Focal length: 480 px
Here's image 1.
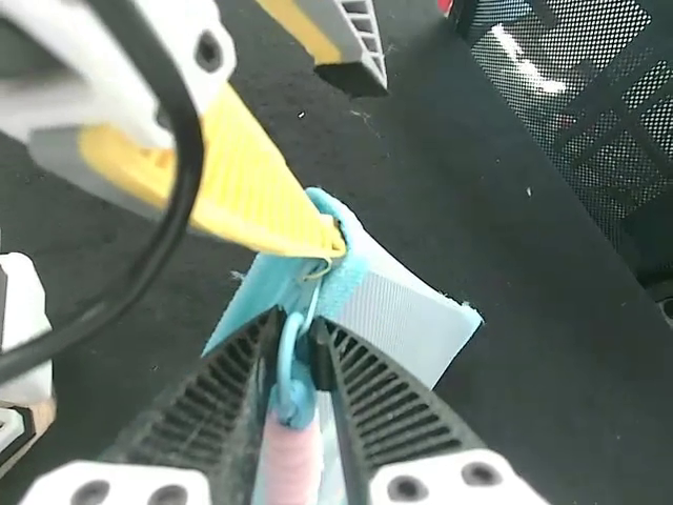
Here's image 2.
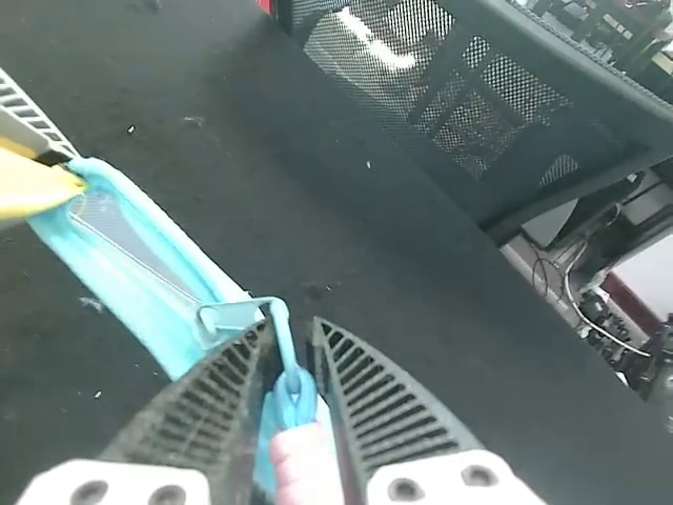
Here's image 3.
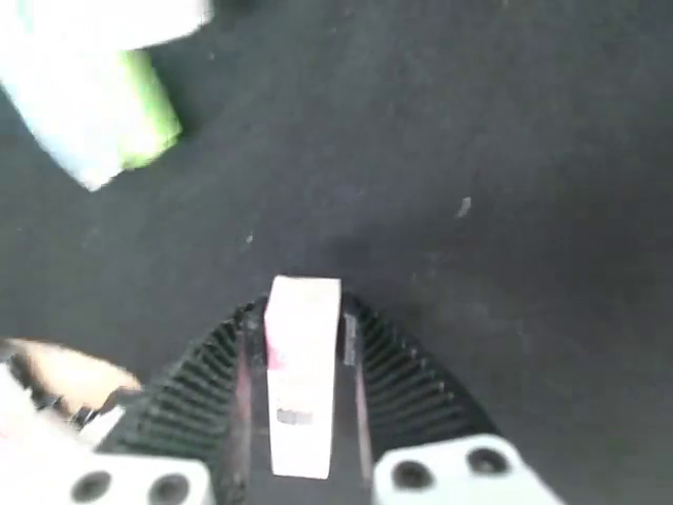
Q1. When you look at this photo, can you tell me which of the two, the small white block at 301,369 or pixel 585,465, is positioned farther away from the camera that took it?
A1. Pixel 585,465.

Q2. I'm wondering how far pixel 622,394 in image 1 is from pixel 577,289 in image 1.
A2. 8.5 cm.

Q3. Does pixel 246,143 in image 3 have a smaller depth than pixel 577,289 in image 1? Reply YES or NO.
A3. YES.

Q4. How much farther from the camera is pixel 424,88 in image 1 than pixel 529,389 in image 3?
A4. 28.4 cm.

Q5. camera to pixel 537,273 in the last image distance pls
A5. 13.1 cm.

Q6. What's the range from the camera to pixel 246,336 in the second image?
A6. 12.5 cm.

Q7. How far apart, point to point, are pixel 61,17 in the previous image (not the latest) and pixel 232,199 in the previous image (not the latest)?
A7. 26.0 cm.

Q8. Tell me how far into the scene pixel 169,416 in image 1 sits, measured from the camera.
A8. 9.1 cm.

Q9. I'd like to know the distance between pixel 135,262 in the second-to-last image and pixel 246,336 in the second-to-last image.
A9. 6.5 cm.

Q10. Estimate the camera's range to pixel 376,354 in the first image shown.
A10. 11.1 cm.

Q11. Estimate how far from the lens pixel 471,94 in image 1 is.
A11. 45.5 cm.

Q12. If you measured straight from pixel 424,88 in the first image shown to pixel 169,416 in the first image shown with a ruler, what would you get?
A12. 40.9 cm.

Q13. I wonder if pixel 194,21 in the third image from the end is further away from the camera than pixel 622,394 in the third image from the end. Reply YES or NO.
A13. NO.

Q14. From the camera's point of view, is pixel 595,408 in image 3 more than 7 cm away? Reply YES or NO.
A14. YES.

